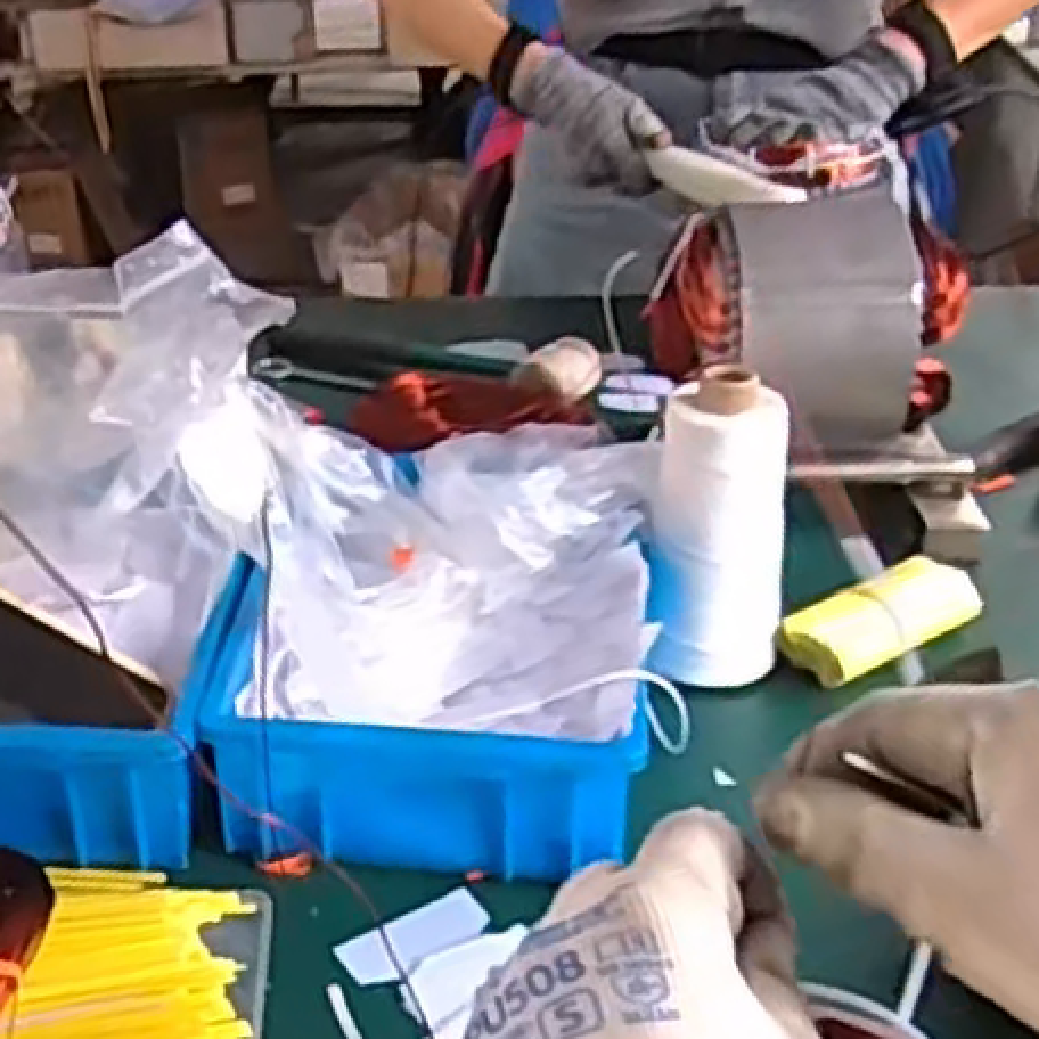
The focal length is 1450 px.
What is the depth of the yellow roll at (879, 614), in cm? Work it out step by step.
Endpoints: (790, 663), (970, 576)
Real span: about 11.0 cm
Apparent span = sqrt((970 - 790)^2 + (663 - 576)^2) = 200 px
Depth = focal length * real span / apparent span = 1450 * 11.0 / 200 = 79.8 cm
